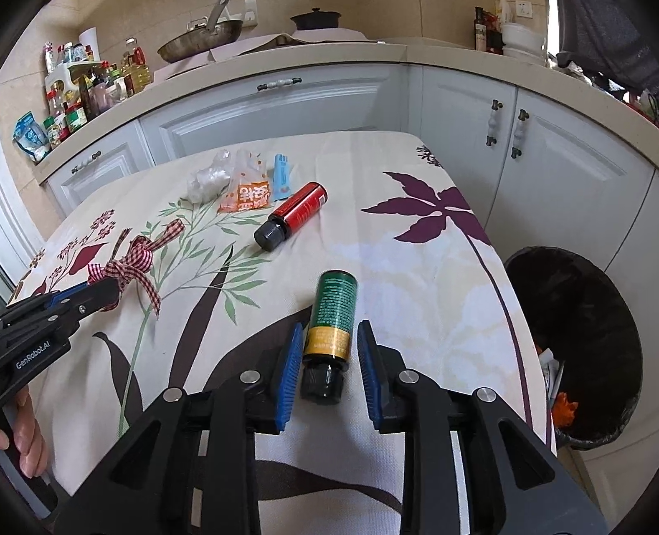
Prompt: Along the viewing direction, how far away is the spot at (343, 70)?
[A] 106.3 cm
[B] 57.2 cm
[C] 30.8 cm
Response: [B]

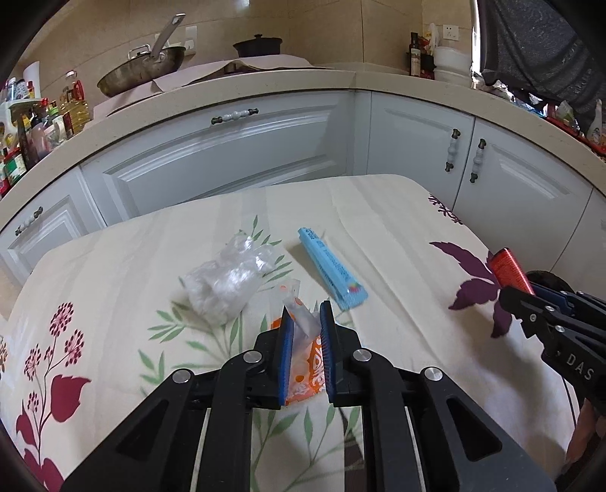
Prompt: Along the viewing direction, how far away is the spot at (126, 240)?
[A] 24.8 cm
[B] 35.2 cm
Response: [A]

